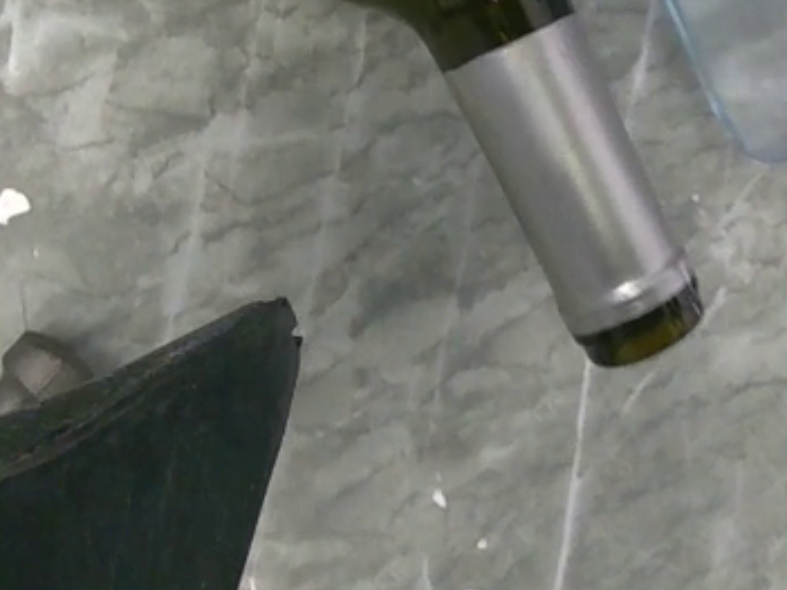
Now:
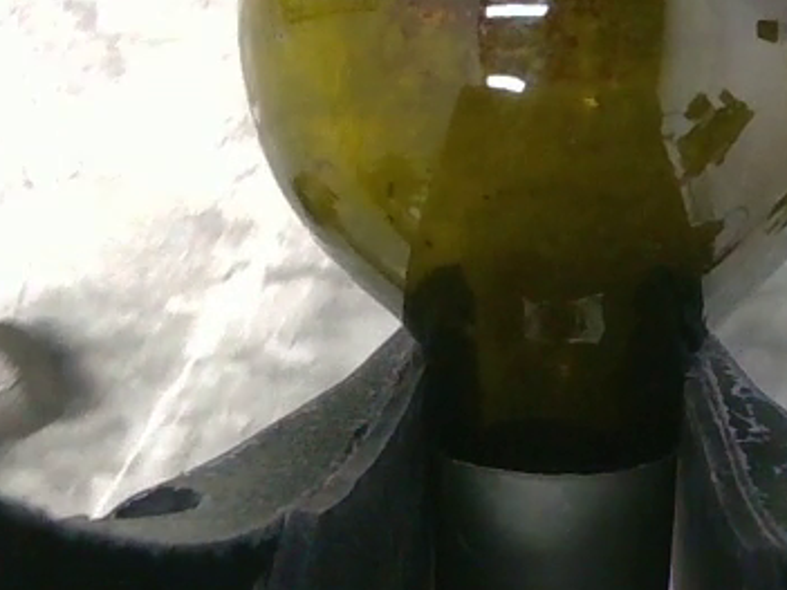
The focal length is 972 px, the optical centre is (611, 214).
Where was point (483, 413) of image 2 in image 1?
moved
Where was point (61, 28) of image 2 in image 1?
out of view
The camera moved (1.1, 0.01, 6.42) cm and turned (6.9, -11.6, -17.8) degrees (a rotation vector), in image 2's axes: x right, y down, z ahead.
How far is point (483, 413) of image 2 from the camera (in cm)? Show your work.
Match in image 1: it moved, so can't triangulate
Estimated depth ≈ 10.8 cm
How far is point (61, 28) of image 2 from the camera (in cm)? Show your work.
Match in image 1: out of view, so can't triangulate
Estimated depth ≈ 15.7 cm
